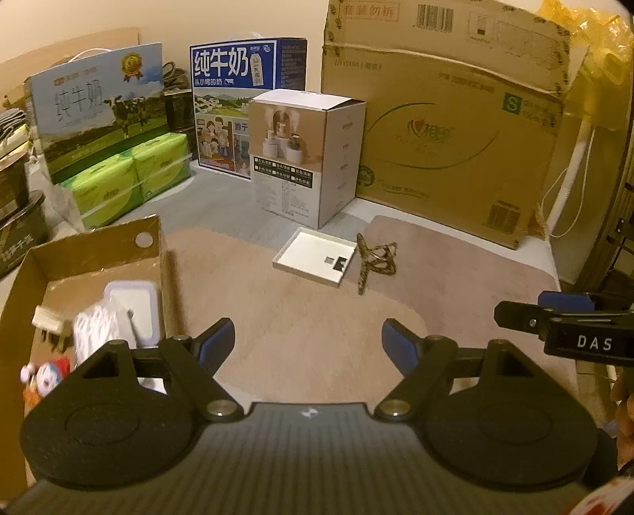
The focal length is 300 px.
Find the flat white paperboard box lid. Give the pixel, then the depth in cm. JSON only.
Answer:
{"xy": [317, 258], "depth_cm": 38.6}

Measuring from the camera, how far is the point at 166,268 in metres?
0.309

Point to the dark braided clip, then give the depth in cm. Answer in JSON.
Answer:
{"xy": [375, 258], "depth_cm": 39.4}

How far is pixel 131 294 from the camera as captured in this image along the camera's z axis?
0.245 metres

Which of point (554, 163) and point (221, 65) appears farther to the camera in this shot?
point (554, 163)

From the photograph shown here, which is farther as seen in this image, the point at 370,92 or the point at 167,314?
the point at 370,92

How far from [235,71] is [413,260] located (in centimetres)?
43.2

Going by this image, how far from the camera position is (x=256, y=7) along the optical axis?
915 mm

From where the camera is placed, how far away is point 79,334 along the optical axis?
0.640 feet

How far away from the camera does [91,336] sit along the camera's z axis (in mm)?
196

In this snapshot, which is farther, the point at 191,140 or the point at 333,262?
the point at 191,140

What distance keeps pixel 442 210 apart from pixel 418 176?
0.072 m

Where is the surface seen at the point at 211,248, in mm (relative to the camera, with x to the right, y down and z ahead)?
(-136, -4, 393)

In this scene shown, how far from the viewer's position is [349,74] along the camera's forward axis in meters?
0.409

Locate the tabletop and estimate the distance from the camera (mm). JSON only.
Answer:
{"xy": [301, 317], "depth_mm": 311}

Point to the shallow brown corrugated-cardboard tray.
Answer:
[157,254]

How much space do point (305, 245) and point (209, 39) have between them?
4.251 feet

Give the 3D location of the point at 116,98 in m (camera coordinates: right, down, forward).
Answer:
(-0.342, -0.270, 0.390)

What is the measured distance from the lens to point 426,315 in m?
0.320

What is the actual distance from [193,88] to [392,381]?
605 mm

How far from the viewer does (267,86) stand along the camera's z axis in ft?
1.420
